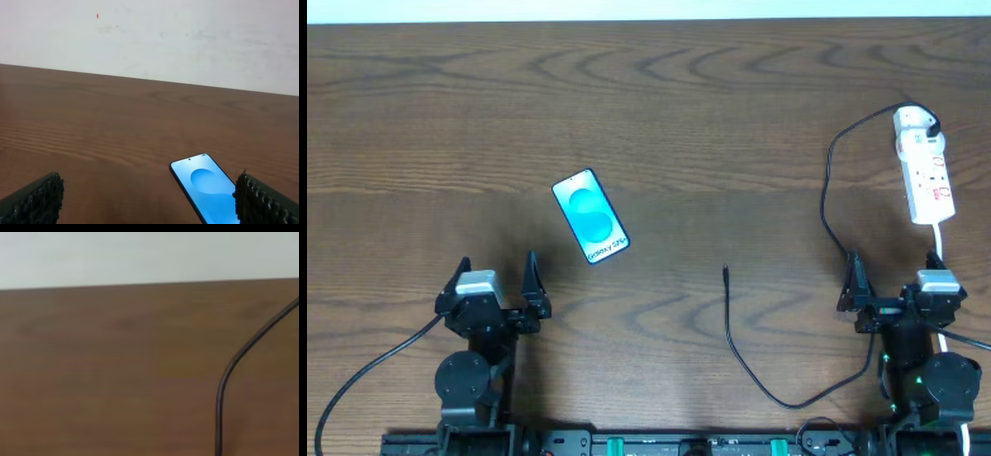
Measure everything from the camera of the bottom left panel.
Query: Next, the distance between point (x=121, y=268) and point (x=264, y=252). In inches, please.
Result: 6.9 inches
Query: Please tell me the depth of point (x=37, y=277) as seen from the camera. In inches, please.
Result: 25.8 inches
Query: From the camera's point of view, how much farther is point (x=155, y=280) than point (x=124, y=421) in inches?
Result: 9.0 inches
